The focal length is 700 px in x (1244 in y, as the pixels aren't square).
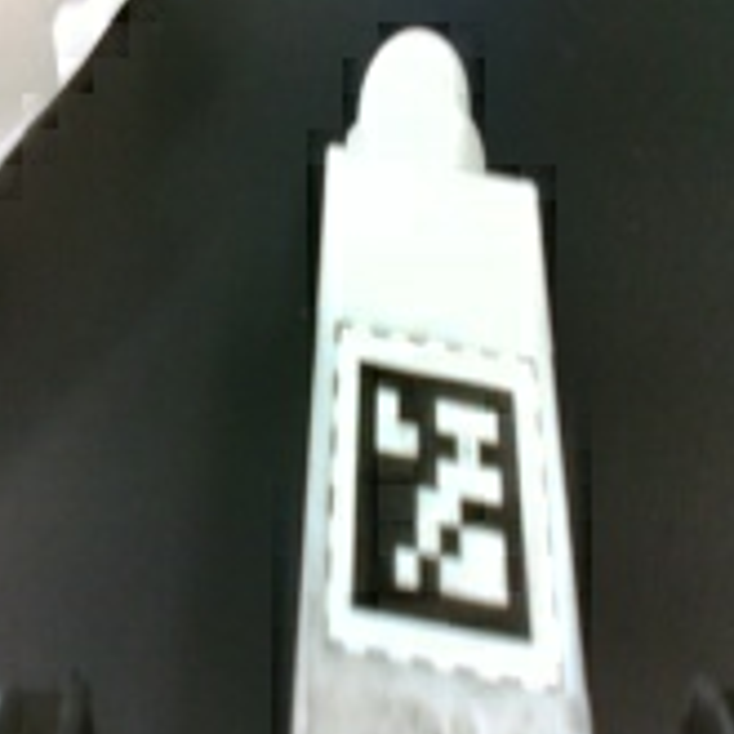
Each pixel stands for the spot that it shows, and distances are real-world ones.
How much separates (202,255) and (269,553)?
0.04 m

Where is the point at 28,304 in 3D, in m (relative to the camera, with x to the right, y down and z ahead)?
(-0.058, -0.006, 0.119)

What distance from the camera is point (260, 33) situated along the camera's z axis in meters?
0.15

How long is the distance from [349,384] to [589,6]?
0.11 m

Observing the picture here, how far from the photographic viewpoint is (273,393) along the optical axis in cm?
11.9

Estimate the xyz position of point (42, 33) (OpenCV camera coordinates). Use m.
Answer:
(-0.060, -0.034, 0.128)

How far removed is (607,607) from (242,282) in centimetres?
6.9

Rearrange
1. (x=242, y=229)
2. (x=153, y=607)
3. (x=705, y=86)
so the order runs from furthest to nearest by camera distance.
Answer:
(x=705, y=86) → (x=242, y=229) → (x=153, y=607)

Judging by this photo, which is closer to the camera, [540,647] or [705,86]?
[540,647]

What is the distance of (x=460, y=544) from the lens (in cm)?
7.8

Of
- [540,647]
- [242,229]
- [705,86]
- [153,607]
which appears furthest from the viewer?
[705,86]

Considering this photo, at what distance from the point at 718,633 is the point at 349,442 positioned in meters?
0.07

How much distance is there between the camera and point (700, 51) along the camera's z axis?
16.9 centimetres

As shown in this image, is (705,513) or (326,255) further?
(705,513)

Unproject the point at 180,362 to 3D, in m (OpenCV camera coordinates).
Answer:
(-0.032, 0.000, 0.119)

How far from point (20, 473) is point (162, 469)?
0.02 m

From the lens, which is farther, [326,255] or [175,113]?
[175,113]

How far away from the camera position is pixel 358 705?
2.73 inches

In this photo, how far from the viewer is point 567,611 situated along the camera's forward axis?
0.251ft

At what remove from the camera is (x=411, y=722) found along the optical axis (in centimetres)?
6.9

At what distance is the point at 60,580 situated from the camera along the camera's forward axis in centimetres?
10.2

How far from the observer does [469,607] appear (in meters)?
0.07

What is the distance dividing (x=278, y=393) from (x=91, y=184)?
4.4cm
